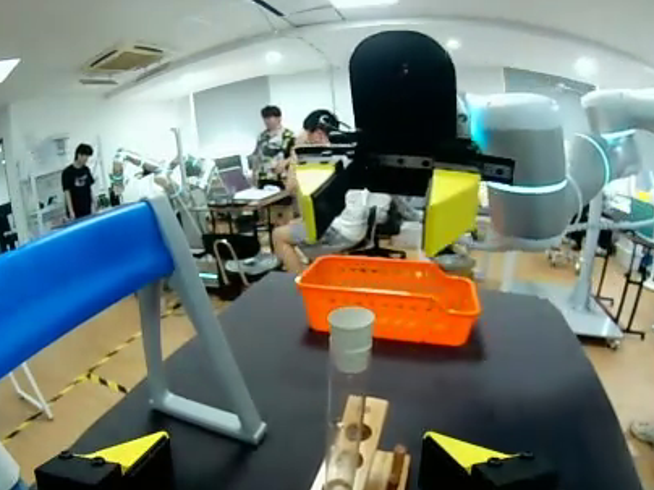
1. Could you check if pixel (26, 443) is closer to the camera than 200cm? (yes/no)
Yes
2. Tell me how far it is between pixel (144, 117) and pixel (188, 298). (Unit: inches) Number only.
239.4
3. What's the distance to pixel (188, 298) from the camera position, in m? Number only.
0.291
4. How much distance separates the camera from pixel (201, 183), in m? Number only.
3.133
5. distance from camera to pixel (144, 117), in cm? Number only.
507.0
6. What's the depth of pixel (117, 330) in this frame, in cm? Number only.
212.3
